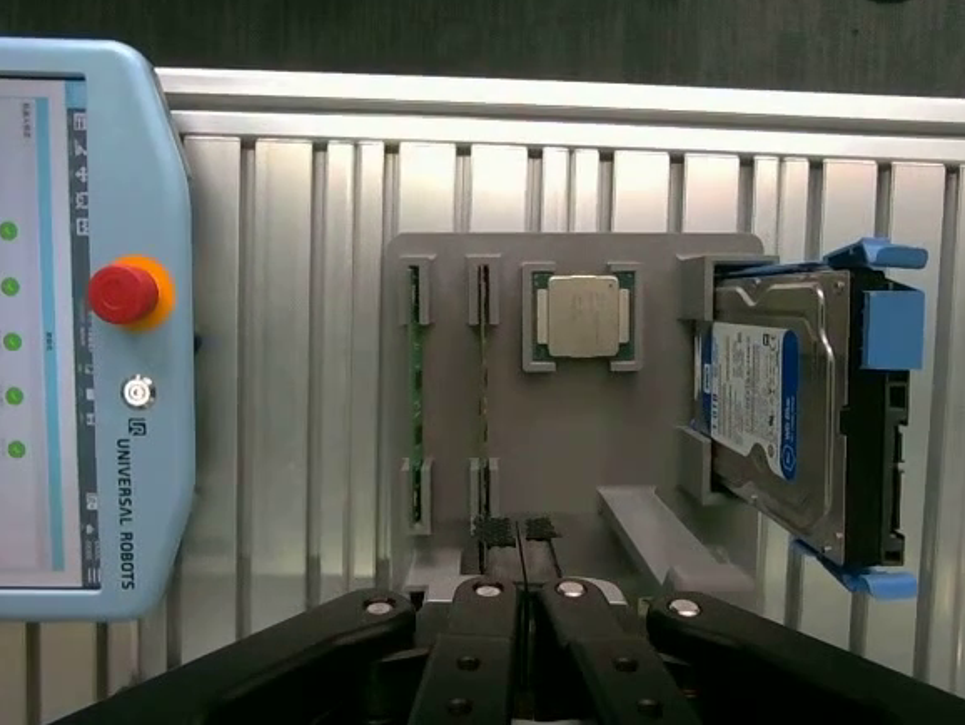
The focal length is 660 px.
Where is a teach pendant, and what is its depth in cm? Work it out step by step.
Location: (74, 323)
Edges: (75, 40), (75, 618)
Apparent span = 618 - 40 = 578 px
Physical span ~ 29.2 cm
Distance from the camera = focal length * physical span / apparent span = 660 * 29.2 / 578 = 33.3 cm
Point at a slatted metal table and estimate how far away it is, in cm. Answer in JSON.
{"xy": [304, 358], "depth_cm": 36.9}
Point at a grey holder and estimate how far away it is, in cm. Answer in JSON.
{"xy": [623, 425], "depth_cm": 36.7}
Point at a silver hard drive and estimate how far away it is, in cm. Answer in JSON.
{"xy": [780, 408], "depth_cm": 26.2}
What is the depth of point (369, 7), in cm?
119.4
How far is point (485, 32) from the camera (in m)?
1.20
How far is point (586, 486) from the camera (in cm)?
36.8
